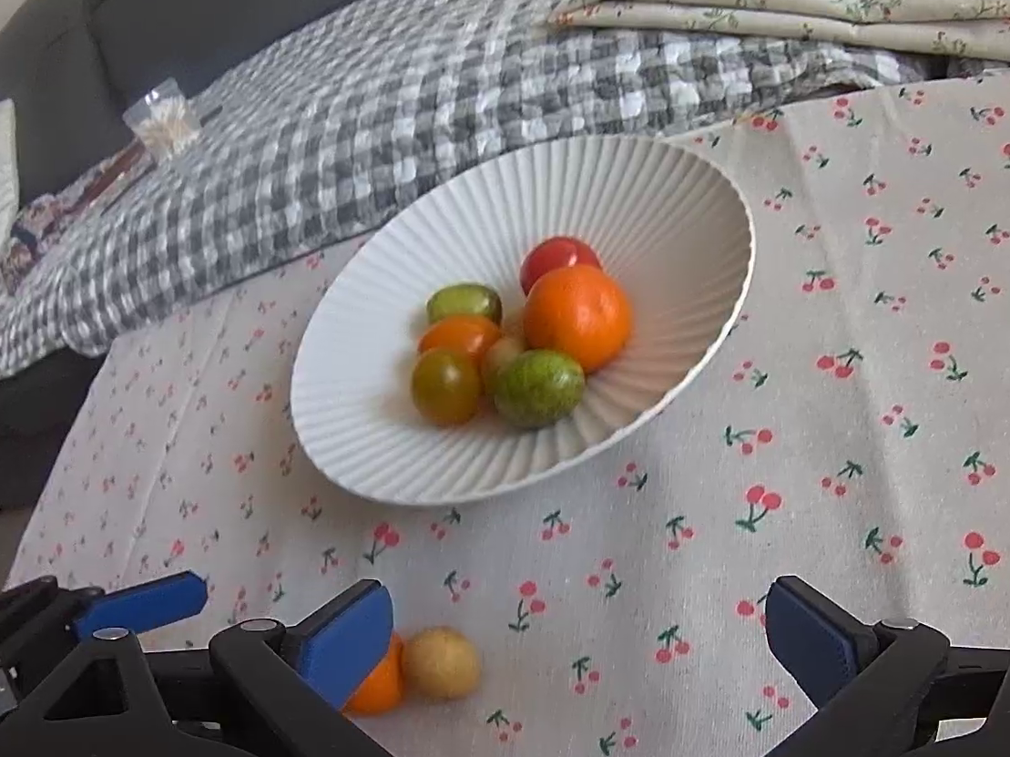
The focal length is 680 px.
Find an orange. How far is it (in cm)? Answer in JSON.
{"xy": [576, 311], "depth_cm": 24.5}
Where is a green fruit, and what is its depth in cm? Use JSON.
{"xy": [541, 384], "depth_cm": 23.4}
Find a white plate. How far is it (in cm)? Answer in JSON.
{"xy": [668, 224], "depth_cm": 28.7}
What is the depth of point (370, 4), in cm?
70.0
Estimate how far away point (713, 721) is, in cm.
18.6
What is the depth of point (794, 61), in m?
0.325
